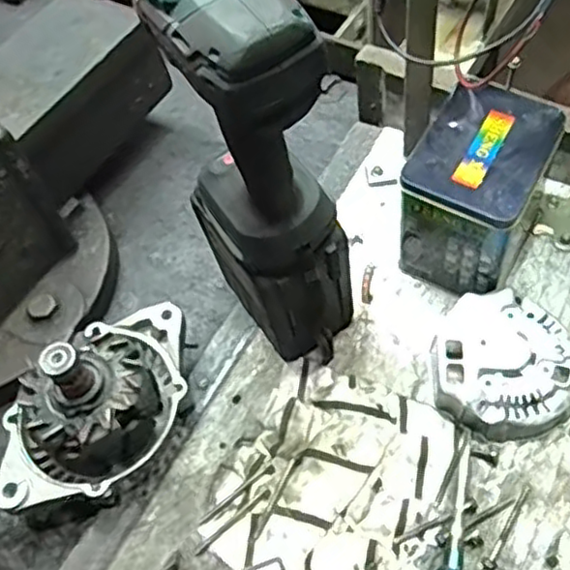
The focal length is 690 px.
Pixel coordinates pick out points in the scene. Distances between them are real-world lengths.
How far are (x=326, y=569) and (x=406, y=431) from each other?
11.4 centimetres

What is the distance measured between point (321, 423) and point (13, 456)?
0.228 meters

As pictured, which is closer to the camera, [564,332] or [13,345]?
[564,332]

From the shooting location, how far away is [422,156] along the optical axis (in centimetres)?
50.8

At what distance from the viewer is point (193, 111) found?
80.5 cm

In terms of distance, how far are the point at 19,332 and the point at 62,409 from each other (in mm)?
134

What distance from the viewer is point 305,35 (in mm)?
305

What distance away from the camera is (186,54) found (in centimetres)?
31.8

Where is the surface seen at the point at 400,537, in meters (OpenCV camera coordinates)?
(0.082, 0.177, 0.496)

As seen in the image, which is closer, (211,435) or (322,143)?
(211,435)

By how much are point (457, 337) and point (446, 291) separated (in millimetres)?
71

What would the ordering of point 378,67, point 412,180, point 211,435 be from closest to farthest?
point 412,180 < point 211,435 < point 378,67

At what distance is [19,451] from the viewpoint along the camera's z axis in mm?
538

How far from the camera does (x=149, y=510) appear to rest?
0.536 meters

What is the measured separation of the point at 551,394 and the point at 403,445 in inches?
4.61

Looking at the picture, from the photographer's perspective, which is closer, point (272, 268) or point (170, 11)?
point (170, 11)

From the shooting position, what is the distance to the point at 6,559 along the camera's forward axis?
0.558 meters

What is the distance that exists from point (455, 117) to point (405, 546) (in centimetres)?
31.9

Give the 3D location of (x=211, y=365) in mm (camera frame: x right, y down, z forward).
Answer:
(-61, 67, 597)

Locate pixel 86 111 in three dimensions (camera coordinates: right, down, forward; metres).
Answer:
(-0.182, -0.160, 0.643)

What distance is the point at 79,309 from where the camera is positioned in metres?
0.614

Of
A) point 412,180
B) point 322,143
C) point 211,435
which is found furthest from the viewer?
point 322,143

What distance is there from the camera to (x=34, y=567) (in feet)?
1.813
